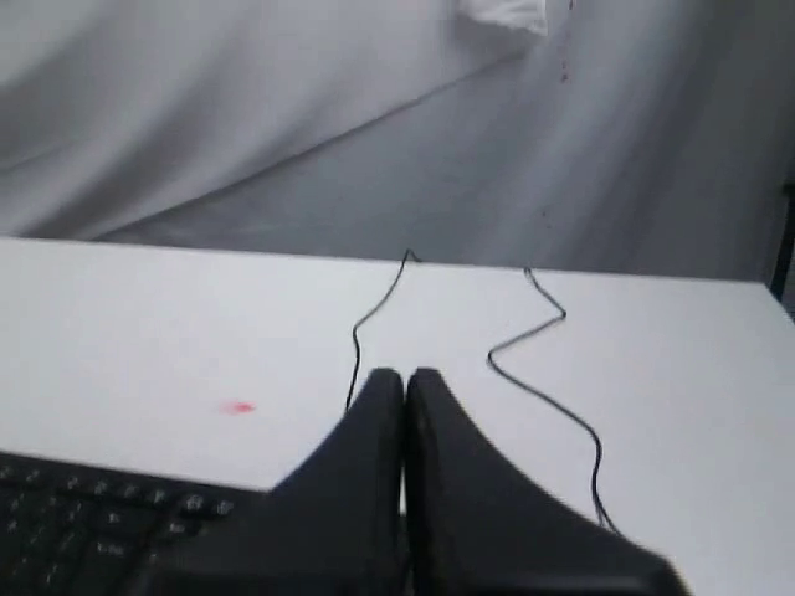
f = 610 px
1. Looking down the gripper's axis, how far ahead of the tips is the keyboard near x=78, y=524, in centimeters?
That'd be 16.8 cm.
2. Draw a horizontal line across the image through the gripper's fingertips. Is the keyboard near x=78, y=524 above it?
No.
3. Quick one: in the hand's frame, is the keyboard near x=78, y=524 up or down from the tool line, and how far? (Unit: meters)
It's 0.172 m down.
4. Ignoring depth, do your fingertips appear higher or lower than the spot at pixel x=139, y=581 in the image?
In the image, the fingertips appear higher than the spot at pixel x=139, y=581.
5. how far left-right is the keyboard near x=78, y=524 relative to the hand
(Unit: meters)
I'd say 0.172 m to the left.
